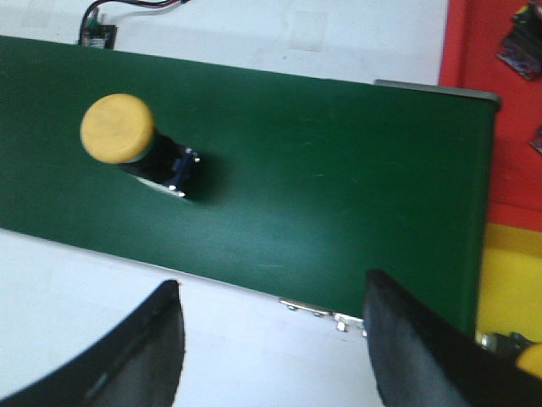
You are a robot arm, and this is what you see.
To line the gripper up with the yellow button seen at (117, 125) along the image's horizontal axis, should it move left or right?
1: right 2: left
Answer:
2
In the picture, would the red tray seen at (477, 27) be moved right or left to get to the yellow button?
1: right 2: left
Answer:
2
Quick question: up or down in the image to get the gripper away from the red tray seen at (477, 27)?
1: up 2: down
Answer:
2
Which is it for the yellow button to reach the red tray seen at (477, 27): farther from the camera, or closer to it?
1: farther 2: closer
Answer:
1
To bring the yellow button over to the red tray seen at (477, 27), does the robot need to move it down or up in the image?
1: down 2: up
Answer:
2
